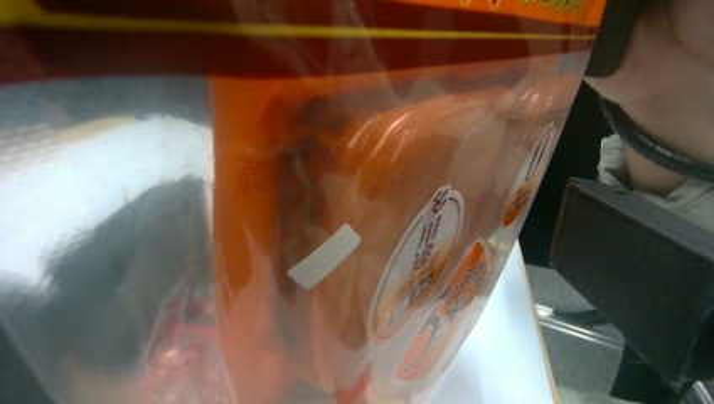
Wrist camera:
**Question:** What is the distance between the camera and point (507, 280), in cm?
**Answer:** 33.2 cm.

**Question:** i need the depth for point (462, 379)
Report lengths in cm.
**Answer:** 23.3 cm.

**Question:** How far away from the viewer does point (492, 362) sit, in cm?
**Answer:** 24.9 cm.

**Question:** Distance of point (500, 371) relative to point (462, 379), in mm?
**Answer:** 31 mm.

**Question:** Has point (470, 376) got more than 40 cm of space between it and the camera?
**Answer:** No.

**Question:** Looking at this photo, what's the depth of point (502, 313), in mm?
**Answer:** 293 mm.

